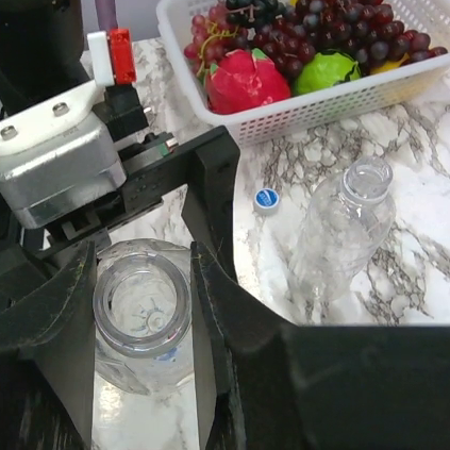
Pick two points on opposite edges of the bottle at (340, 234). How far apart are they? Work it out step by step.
Real size ≈ 5.9 cm
Endpoints: (304, 220), (376, 248)
Size in the image = sqrt((376 - 304)^2 + (248 - 220)^2) = 77 px
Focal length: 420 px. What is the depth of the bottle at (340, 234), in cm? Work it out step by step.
Distance from the camera = focal length * real size / size in the image = 420 * 5.9 / 77 = 32.2 cm
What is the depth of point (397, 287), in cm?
43.7
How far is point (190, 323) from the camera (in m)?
0.15
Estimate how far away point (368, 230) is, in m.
0.31
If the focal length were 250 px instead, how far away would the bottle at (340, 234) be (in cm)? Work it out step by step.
Distance from the camera = focal length * real size / size in the image = 250 * 5.9 / 77 = 19.2 cm
